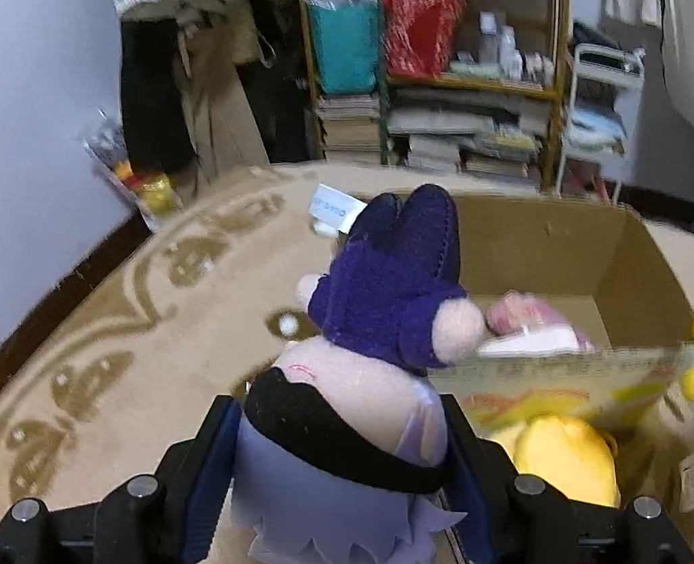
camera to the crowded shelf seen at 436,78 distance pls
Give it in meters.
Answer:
~0.990 m
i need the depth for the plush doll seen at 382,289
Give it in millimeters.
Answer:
~96 mm
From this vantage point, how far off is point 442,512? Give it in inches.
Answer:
~3.1 in
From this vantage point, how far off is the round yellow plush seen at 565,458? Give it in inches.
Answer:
~8.3 in
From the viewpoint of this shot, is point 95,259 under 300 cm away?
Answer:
Yes
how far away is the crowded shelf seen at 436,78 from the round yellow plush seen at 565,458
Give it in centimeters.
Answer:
~101.2 cm
